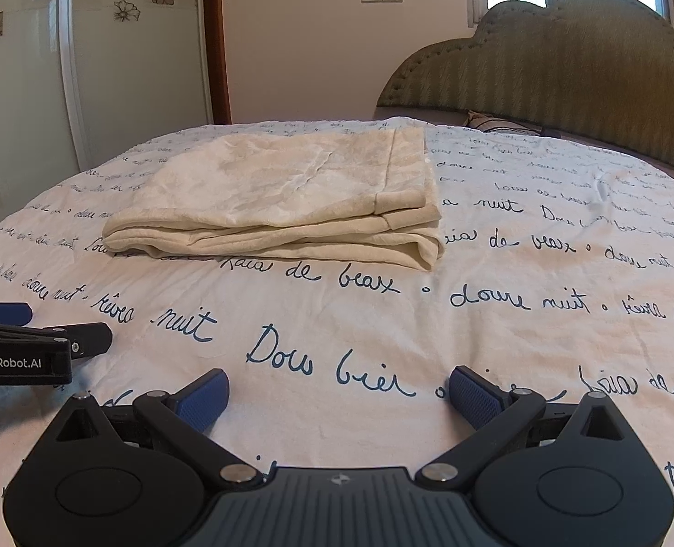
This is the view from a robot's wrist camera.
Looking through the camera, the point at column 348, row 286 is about 19.3cm away.
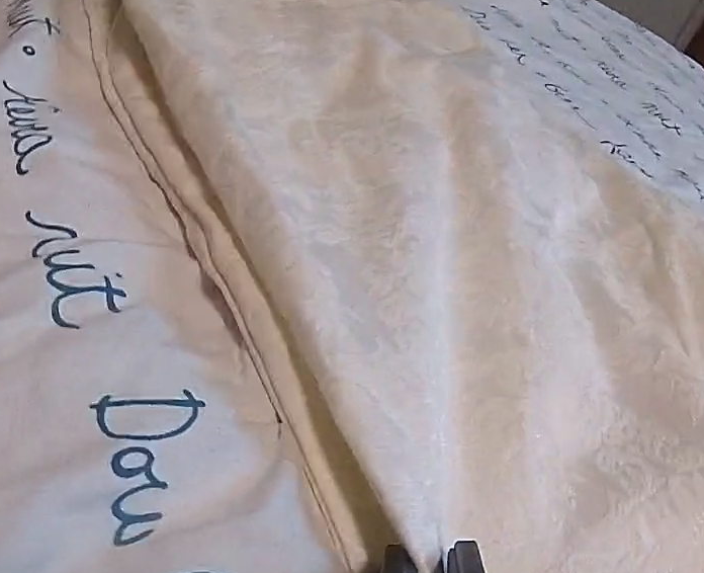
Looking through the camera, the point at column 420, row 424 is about 15.6cm away.
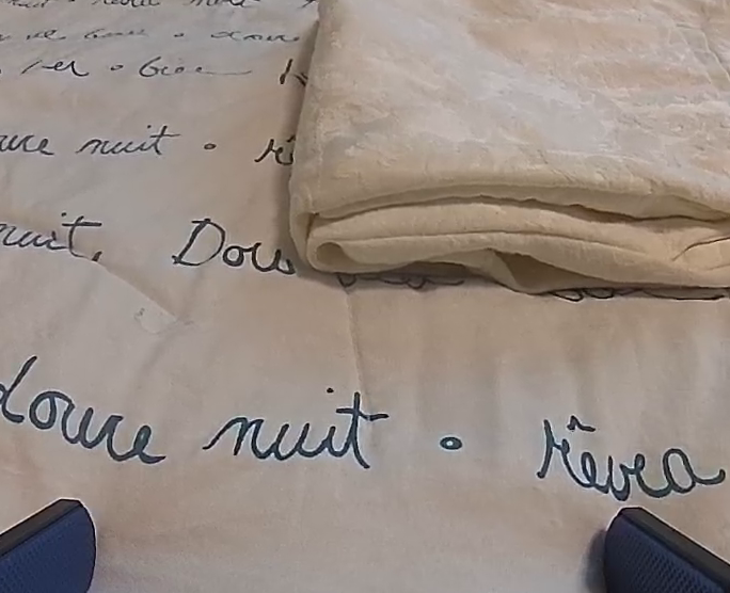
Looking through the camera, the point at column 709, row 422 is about 16.2cm away.
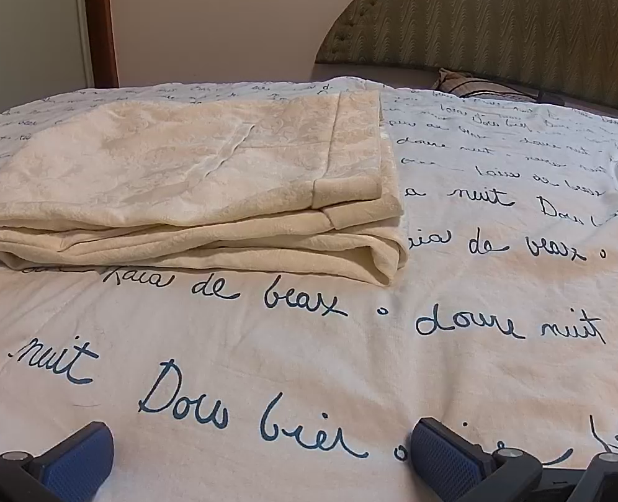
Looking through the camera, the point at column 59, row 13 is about 122.7cm away.
